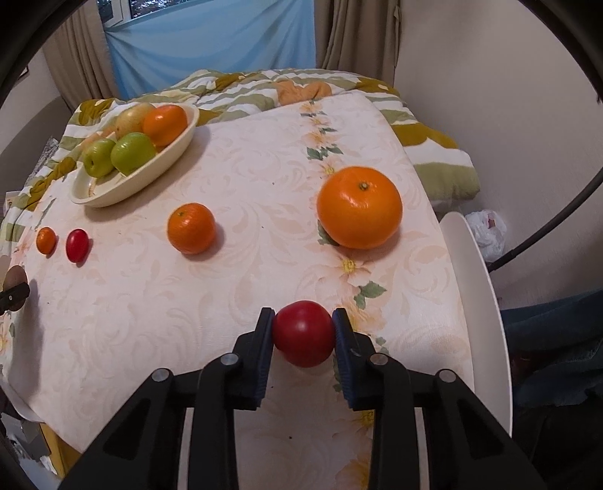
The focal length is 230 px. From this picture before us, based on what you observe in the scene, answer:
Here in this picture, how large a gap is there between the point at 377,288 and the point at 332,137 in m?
0.179

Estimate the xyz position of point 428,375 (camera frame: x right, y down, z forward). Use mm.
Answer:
(46, 43, 67)

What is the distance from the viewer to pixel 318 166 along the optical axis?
20.8 centimetres

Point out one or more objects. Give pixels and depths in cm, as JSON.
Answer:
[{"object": "smaller mandarin", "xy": [191, 228], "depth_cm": 14.1}, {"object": "large orange", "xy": [359, 208], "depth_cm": 13.1}, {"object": "small red tomato", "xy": [303, 334], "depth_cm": 9.7}, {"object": "cream oval bowl", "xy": [113, 194], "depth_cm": 16.3}, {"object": "floral tablecloth", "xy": [264, 211], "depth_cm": 18.0}]

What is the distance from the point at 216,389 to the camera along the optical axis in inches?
2.27

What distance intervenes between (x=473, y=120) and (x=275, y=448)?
886mm

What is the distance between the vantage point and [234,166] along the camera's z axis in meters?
0.210

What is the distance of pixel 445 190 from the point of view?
1.260 ft

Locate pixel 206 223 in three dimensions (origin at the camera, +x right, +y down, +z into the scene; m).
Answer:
(-0.065, -0.023, 0.147)

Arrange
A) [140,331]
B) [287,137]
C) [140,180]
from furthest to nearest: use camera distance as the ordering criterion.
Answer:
[287,137], [140,180], [140,331]

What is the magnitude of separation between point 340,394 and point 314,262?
3.45 inches

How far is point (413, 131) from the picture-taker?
1.346ft

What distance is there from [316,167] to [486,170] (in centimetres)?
65.3

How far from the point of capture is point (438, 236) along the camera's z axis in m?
0.150

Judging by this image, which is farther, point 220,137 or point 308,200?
point 220,137

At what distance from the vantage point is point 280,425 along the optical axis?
0.105 meters

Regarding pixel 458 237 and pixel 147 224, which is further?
pixel 147 224

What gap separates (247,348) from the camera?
82mm
